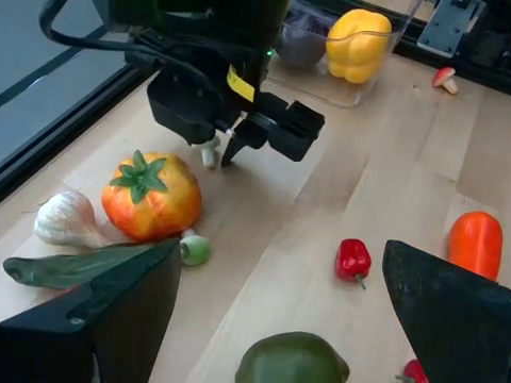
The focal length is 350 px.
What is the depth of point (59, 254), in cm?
30.1
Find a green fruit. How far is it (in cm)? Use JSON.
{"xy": [293, 356], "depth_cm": 22.5}
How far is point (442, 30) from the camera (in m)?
0.496
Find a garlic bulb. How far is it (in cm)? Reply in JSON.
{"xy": [65, 217], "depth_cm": 27.9}
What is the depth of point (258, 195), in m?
0.348
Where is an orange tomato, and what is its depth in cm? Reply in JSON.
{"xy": [150, 197], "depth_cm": 27.0}
